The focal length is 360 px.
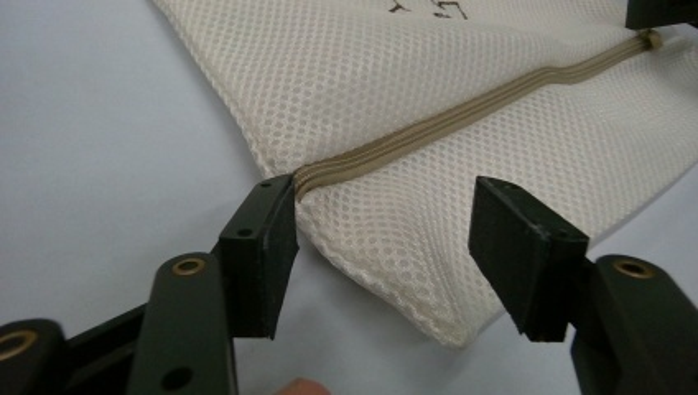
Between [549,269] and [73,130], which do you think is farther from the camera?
[73,130]

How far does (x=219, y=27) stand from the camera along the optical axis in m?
0.169

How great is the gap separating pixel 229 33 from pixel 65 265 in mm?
119

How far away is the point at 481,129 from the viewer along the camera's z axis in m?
0.176

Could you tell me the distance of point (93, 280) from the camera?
10.7 centimetres

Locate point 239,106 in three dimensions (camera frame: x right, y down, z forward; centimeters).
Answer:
(-4.3, -3.6, 14.1)

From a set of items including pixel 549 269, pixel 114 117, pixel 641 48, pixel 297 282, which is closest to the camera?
pixel 549 269

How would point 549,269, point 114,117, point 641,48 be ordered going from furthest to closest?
1. point 641,48
2. point 114,117
3. point 549,269

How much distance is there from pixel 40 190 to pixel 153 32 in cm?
9.4

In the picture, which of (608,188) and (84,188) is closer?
(84,188)

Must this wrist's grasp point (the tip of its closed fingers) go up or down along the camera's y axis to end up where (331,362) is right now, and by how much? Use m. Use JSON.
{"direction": "down", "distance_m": 0.047}

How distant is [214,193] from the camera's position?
0.128 m

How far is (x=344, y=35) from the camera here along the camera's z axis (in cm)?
16.7

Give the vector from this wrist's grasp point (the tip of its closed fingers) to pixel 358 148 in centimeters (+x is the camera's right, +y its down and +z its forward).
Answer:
(-0.6, -2.2, 3.2)

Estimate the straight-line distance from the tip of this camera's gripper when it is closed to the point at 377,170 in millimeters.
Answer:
37

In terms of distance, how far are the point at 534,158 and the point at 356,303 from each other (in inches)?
4.84

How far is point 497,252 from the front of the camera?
83 mm

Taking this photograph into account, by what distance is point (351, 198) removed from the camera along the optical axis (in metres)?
0.127

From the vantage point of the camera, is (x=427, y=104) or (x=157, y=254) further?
(x=427, y=104)

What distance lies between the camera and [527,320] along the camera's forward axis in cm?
7.0

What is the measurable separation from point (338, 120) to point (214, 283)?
9.0cm

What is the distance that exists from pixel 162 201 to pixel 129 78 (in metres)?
0.067

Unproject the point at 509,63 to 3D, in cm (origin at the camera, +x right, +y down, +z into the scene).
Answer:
(8.5, -7.2, 18.9)

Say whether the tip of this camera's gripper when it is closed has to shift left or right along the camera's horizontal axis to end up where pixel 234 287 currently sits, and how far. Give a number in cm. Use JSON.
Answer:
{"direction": "left", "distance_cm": 3.2}

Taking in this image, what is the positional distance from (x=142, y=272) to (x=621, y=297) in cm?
12.2

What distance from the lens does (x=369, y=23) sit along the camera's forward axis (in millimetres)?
173

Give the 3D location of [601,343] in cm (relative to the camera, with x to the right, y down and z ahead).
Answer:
(4.3, 2.5, 6.0)
